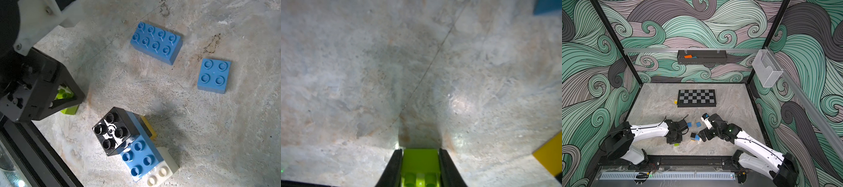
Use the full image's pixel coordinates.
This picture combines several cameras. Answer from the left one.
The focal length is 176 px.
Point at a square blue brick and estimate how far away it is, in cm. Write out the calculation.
Location: (213, 75)
Edges: (199, 72), (227, 78)
Apparent span = √((227 - 199)² + (78 - 72)²) = 29 px
True span ≈ 3.1 cm
Distance = focal length · true span / apparent span = 176 · 3.1 / 29 = 18.8 cm
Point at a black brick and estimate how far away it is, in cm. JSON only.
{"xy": [111, 130], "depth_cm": 17.0}
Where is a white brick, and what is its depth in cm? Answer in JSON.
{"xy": [162, 172], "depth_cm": 19.7}
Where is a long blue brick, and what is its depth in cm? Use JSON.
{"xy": [140, 158], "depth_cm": 17.3}
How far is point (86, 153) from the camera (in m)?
0.255
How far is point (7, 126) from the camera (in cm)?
30.8
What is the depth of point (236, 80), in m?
0.209
